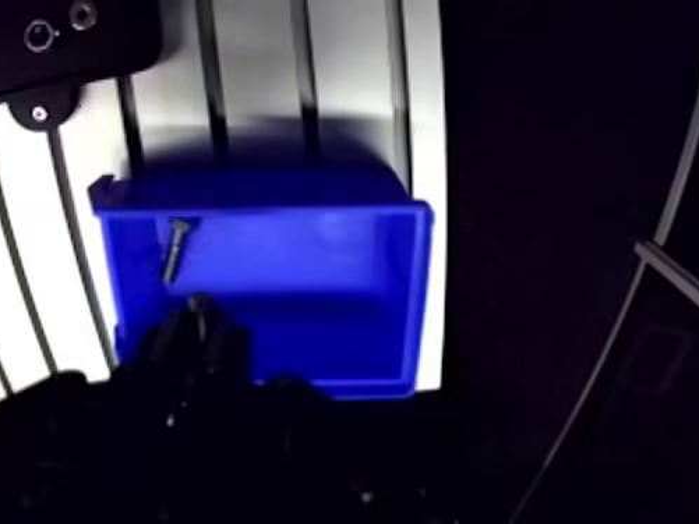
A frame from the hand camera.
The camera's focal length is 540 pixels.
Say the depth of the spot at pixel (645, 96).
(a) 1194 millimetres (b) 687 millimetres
a
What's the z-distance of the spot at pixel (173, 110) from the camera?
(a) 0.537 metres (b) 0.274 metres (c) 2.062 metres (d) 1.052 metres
b
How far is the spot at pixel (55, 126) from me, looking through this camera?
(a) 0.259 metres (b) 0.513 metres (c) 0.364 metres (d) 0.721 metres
a
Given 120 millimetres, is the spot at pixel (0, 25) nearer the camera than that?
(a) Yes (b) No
b
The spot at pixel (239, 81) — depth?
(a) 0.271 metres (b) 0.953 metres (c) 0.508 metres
a
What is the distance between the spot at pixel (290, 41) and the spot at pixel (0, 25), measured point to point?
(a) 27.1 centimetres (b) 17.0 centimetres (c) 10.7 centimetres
b
